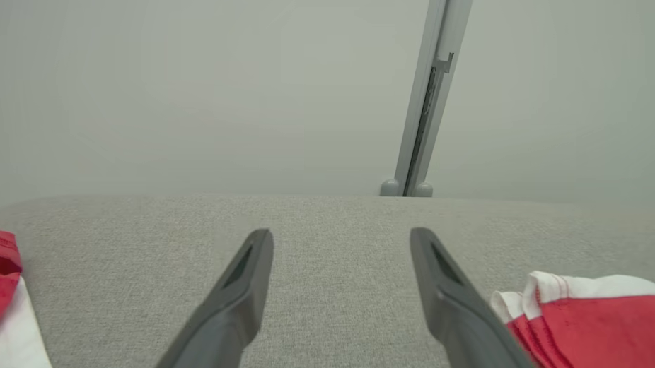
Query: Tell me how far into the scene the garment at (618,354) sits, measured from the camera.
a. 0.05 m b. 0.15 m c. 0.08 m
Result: b
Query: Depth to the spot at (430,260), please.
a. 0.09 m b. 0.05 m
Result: a
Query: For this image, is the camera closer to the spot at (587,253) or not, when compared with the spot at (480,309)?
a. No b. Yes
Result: a
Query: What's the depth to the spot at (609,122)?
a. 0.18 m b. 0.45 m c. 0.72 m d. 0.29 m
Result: c
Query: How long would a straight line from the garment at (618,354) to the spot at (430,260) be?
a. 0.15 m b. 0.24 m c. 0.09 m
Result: a
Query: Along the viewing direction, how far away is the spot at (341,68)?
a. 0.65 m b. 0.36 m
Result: a
